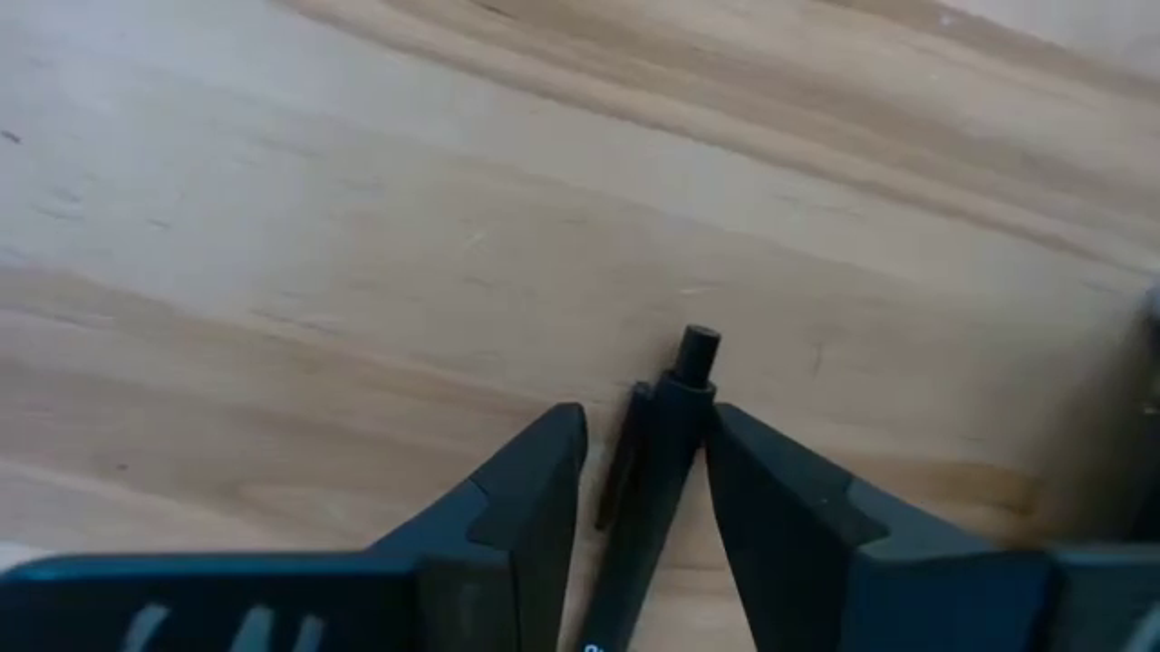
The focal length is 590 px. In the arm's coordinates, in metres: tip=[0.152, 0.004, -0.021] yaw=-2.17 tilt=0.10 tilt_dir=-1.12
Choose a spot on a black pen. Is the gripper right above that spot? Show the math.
Black pen: pixel (667, 435)
Spot straight below the gripper: (647, 425)
Error right in the image ~ 0.002 m
Error up in the image ~ 0.003 m
Image right, in the arm's axes = (cos(yaw), sin(yaw)) = (cos(-2.17), sin(-2.17)) = (-0.564, -0.826)
Image up, in the arm's axes = (-sin(yaw), cos(yaw)) = (0.826, -0.564)
Move = error right * image right + error up * image up = 0.002 * (-0.564, -0.826) + 0.003 * (0.826, -0.564) = (0.001, -0.003) m
Target = tip + move = (0.152, 0.004) + (0.001, -0.003) = (0.153, 0.001) m
Distance to move = sqrt(0.001**2 + (-0.003)**2) = 0.003 m
Lined up (within 0.02 m)? 0.003 < 0.02, so yes
